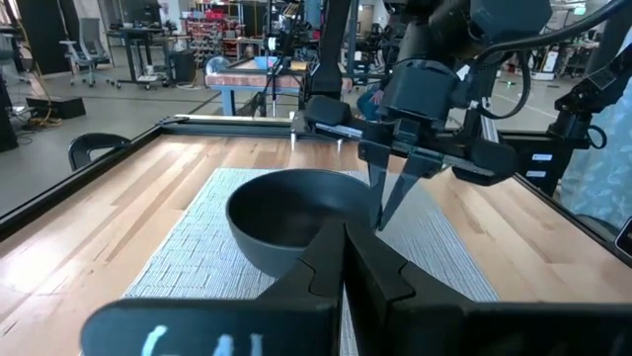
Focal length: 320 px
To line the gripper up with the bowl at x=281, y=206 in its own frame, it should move 5.4 centimeters to the left and 10.1 centimeters down.
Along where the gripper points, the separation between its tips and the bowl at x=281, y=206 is 24.7 centimeters.
